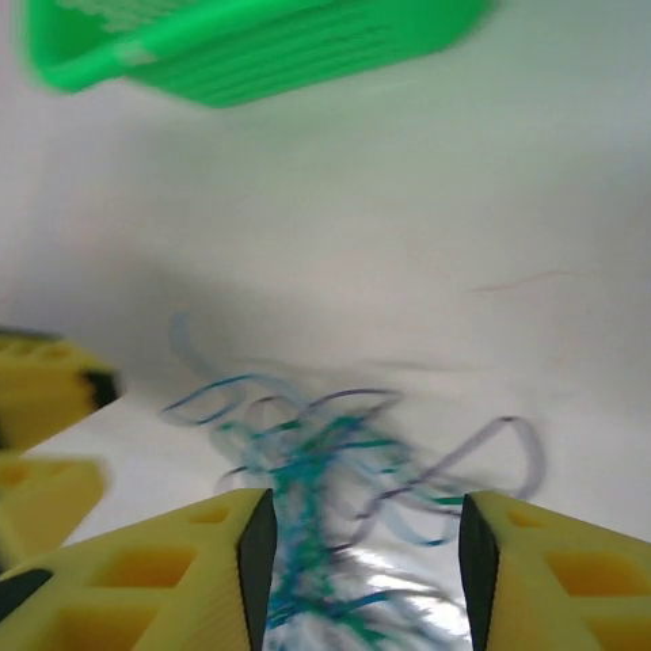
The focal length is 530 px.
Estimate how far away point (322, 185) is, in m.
0.279
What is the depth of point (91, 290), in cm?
38.0
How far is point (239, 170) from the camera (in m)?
0.315
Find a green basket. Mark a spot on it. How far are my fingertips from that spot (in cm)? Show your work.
Where the fingertips would meet: pixel (368, 516), depth ~ 9.4 cm
Green basket: pixel (214, 53), depth ~ 24.1 cm
Ahead = object depth - fingertip depth = 24.1 - 9.4 = 14.7 cm
Right of the fingertips ~ -6.8 cm
Down from the fingertips ~ -15.8 cm
Straight-line distance = sqrt(ahead**2 + right**2 + down**2) = sqrt(14.7**2 + (-6.8)**2 + (-15.8)**2) = 22.6 cm
